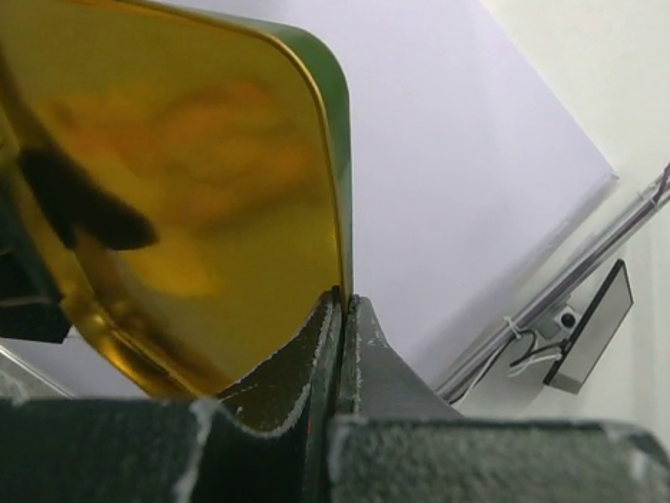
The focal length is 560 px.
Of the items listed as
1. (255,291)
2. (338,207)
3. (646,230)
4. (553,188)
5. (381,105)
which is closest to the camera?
(338,207)

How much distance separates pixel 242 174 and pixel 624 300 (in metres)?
0.896

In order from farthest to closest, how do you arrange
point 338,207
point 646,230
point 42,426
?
point 646,230 → point 338,207 → point 42,426

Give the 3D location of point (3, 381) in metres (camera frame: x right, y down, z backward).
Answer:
(-0.460, 0.181, -0.808)

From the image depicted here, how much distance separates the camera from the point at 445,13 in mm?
841

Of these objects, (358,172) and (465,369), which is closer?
(358,172)

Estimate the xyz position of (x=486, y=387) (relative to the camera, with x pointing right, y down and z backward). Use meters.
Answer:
(0.282, 0.253, -1.031)

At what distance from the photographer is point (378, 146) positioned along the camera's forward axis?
0.880 m

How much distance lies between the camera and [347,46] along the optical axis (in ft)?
2.729

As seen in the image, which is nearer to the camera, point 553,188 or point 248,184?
point 248,184

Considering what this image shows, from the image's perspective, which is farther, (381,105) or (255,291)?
(381,105)

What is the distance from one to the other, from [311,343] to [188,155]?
0.063 m

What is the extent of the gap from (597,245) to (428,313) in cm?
30.3

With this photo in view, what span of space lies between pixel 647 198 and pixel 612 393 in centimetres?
46.0

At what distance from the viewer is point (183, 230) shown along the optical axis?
0.509ft

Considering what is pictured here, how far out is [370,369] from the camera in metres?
0.092

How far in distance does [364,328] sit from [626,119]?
1.007m

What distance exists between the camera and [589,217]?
0.984 meters

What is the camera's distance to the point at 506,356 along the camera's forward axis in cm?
96.3

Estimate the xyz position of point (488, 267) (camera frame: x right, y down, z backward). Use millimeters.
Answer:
(271, 28, -971)

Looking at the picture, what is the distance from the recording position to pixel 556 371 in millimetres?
783

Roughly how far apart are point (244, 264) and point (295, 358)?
0.061m

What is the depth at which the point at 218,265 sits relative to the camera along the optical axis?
0.158m
